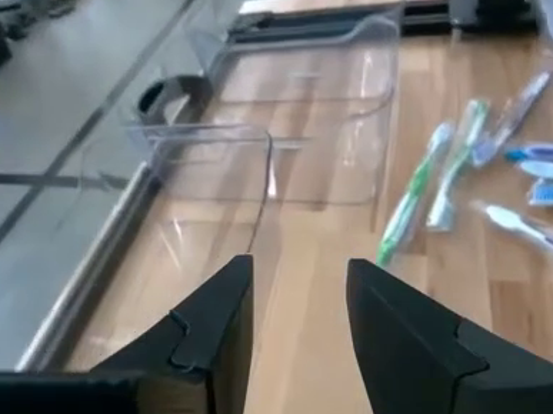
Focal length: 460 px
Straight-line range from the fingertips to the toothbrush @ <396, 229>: 305 mm.
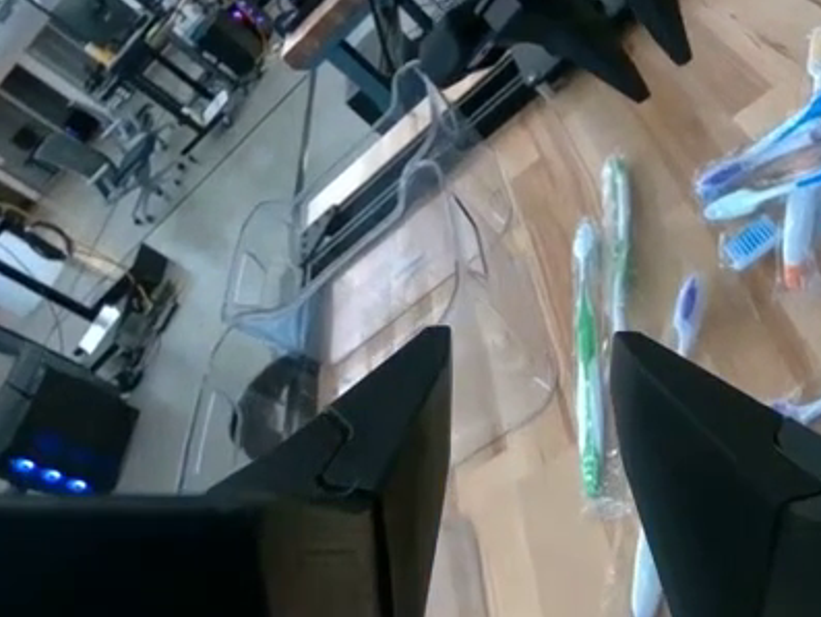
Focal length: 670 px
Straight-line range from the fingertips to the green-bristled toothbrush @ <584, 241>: 346 mm.
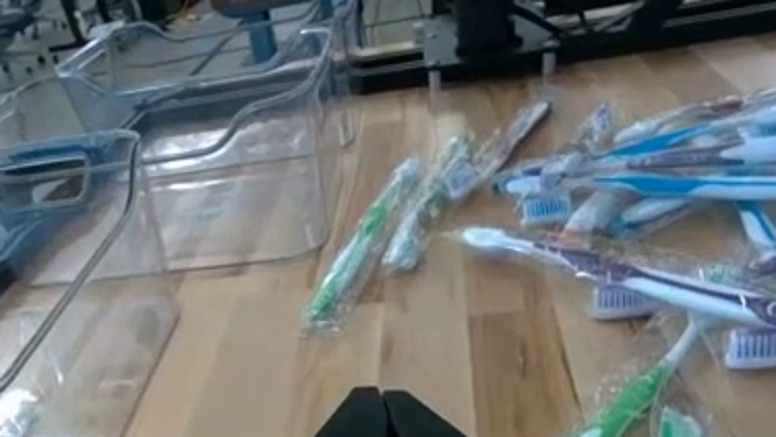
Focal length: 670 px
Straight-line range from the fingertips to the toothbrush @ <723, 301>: 234 mm.
